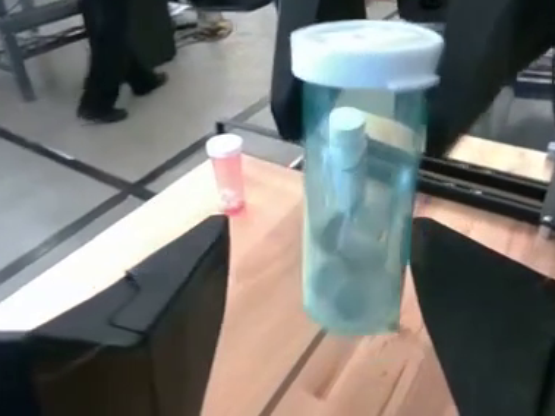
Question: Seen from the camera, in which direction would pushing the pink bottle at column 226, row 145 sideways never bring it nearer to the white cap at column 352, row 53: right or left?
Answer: Left

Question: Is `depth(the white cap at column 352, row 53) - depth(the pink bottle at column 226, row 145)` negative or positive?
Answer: Negative

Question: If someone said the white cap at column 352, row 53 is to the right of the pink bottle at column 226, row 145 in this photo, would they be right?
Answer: Yes

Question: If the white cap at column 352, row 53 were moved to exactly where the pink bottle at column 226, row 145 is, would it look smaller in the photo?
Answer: Yes

